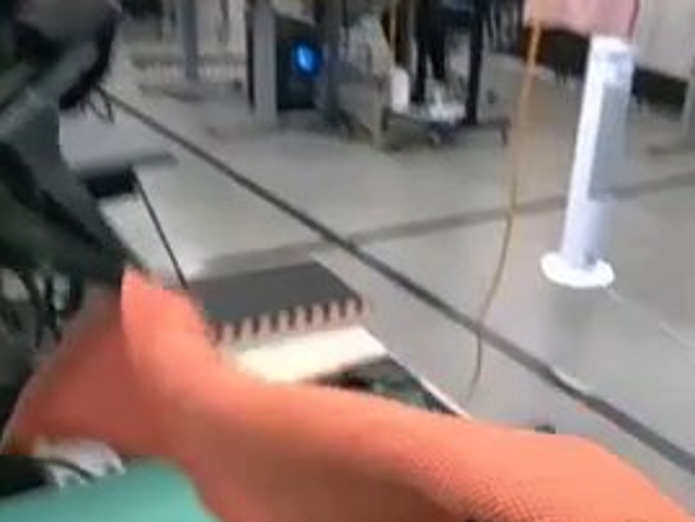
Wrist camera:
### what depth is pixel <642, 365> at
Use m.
2.47 meters

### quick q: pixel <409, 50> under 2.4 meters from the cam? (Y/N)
N

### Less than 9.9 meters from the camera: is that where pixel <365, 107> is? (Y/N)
Y

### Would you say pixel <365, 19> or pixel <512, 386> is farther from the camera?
Pixel <365, 19>

